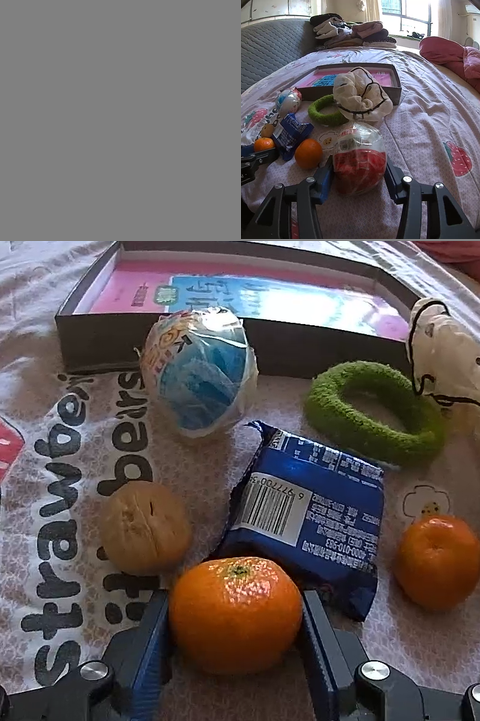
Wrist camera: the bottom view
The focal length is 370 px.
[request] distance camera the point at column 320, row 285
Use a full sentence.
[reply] The point at column 320, row 285 has a depth from the camera of 352 mm.
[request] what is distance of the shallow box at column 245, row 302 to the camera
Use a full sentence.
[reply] In this image, the depth of the shallow box at column 245, row 302 is roughly 282 mm.
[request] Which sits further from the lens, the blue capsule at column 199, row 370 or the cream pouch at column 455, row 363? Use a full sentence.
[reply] Between the cream pouch at column 455, row 363 and the blue capsule at column 199, row 370, the object deeper in the scene is the cream pouch.
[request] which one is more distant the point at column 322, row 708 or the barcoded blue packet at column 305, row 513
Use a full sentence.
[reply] Of the point at column 322, row 708 and the barcoded blue packet at column 305, row 513, the one sitting further away is the barcoded blue packet at column 305, row 513.
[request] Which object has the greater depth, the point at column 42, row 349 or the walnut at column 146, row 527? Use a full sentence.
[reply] Comparing how far the point at column 42, row 349 and the walnut at column 146, row 527 are from the camera, the farther is the point at column 42, row 349.
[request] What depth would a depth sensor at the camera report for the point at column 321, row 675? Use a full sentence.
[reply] Looking through the camera, the point at column 321, row 675 is about 76 mm away.
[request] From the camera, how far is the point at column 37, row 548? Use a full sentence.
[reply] From the lens, the point at column 37, row 548 is about 123 mm away.
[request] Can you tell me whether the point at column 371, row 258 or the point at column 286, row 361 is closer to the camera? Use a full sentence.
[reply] The point at column 371, row 258 and the point at column 286, row 361 differ in depth, and the closer of them is the point at column 286, row 361.
